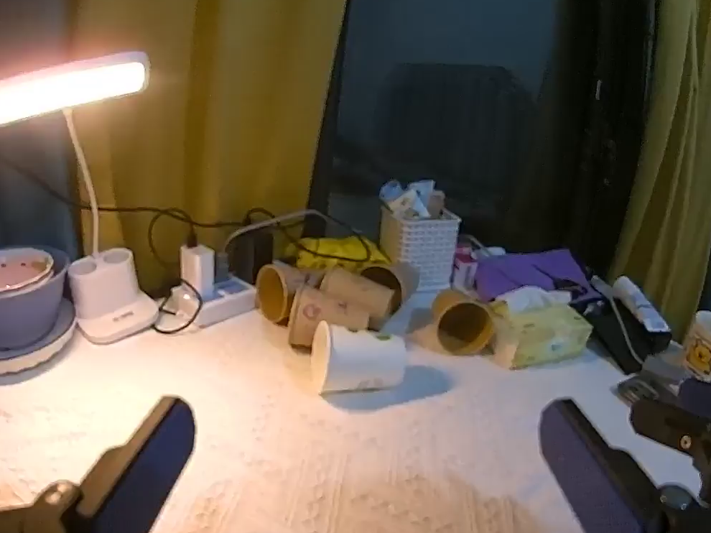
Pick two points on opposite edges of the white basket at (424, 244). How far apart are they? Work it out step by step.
Physical span ≈ 11.3 cm
Edges: (381, 246), (454, 251)
Span in the image = √((454 − 381)² + (251 − 246)²) = 73 px
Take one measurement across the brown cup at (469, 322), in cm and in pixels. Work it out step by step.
Physical span ≈ 7.5 cm
Edges: (434, 322), (493, 322)
Span in the image = 493 − 434 = 59 px
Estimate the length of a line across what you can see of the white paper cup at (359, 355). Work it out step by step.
Physical span ≈ 5.8 cm
Edges: (359, 331), (359, 390)
Span in the image = 390 − 331 = 59 px
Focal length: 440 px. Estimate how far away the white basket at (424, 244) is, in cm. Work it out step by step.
Distance = focal length × physical span ÷ span in the image = 440 × 11.3 ÷ 73 = 68.1 cm
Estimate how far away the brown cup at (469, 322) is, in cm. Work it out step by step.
Distance = focal length × physical span ÷ span in the image = 440 × 7.5 ÷ 59 = 55.9 cm
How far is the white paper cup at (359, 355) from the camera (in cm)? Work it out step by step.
Distance = focal length × physical span ÷ span in the image = 440 × 5.8 ÷ 59 = 43.3 cm
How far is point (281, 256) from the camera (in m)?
0.634
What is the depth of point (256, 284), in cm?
56.7
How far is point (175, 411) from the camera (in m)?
0.103
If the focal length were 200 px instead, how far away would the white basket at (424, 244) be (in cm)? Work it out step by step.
Distance = focal length × physical span ÷ span in the image = 200 × 11.3 ÷ 73 = 31.0 cm
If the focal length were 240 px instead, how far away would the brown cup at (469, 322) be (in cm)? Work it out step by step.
Distance = focal length × physical span ÷ span in the image = 240 × 7.5 ÷ 59 = 30.5 cm
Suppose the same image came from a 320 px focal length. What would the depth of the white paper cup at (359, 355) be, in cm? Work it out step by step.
Distance = focal length × physical span ÷ span in the image = 320 × 5.8 ÷ 59 = 31.5 cm
